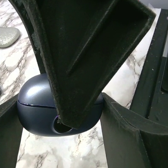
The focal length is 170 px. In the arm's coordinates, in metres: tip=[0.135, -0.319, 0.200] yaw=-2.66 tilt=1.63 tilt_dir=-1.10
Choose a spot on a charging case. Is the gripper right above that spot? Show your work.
Charging case: pixel (35, 104)
Where the gripper would land: (78, 159)
Error right in the picture: about -0.014 m
Error up in the picture: about -0.027 m (measured in the arm's xy plane; from this camera angle, the point appears above the landing spot)
Picture right, in the arm's axes = (cos(yaw), sin(yaw)) = (cos(-2.66), sin(-2.66)) = (-0.886, -0.463)
Picture up, in the arm's axes = (-sin(yaw), cos(yaw)) = (0.463, -0.886)
Move = error right * picture right + error up * picture up = -0.014 * (-0.886, -0.463) + (-0.027) * (0.463, -0.886) = (0.000, 0.030) m
Target = tip + move = (0.135, -0.319) + (0.000, 0.030) = (0.135, -0.289) m
Distance to move = sqrt(0.000^2 + 0.030^2) = 0.030 m
Lined up (within 0.02 m)? 0.030 >= 0.02, so no
